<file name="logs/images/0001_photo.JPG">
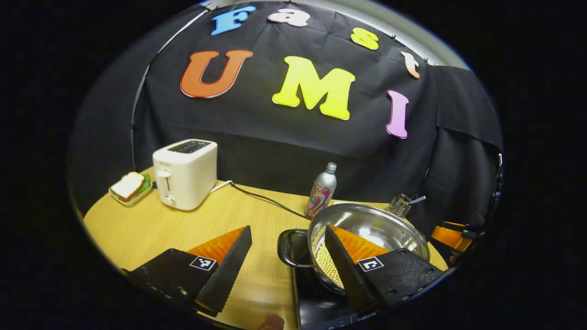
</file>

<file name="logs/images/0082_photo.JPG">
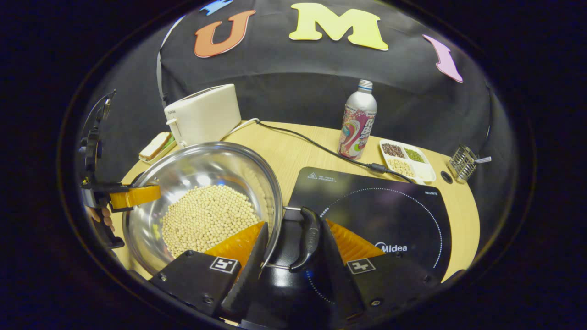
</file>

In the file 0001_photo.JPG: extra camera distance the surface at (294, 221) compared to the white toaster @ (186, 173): 11 centimeters
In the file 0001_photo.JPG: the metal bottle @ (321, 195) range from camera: 37 centimeters
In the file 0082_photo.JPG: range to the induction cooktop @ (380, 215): 16 centimeters
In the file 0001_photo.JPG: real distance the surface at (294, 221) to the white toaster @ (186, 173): 30 centimeters
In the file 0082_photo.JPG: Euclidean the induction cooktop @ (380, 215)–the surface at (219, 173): 26 centimeters
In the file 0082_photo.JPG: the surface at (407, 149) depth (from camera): 34 centimeters
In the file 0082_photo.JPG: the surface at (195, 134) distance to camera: 29 centimeters
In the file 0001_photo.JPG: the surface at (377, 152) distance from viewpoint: 63 centimeters
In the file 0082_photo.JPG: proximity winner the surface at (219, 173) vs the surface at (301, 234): the surface at (301, 234)
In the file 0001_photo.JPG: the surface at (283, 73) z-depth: 48 centimeters
